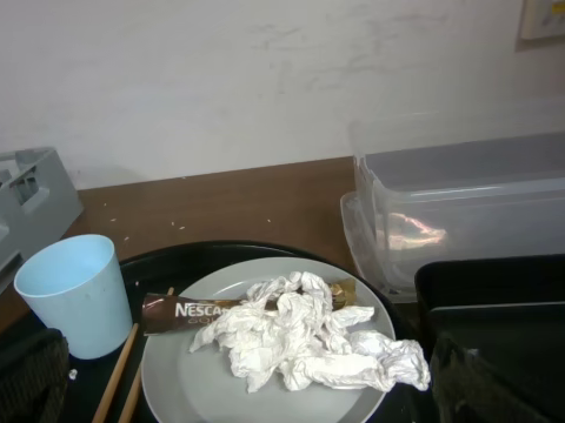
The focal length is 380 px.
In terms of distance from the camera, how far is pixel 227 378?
0.282 metres

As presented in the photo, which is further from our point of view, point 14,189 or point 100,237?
point 14,189

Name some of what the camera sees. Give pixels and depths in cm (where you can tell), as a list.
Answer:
- clear tub (497, 201)
- blue cup (77, 291): 26.3 cm
- brown wrapper (192, 310): 29.0 cm
- napkins (310, 335): 27.3 cm

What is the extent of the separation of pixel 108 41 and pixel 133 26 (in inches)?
1.72

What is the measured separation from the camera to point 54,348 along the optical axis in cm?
8.4

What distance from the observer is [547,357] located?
0.906 feet

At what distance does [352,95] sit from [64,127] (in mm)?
453

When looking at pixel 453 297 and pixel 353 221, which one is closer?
pixel 453 297

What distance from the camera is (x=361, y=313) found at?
0.975 ft

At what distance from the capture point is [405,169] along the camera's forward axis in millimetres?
465

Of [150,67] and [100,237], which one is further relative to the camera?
[150,67]

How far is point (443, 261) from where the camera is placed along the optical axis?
309 mm

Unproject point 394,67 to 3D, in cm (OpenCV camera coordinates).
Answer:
(15.8, -20.5, 55.6)

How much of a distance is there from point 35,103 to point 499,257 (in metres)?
0.640

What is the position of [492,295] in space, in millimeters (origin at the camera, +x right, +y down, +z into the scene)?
(166, 67, 319)

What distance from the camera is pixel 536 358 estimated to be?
0.909 feet

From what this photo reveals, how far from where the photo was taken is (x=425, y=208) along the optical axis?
11.47 inches

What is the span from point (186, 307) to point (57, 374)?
20.9 centimetres
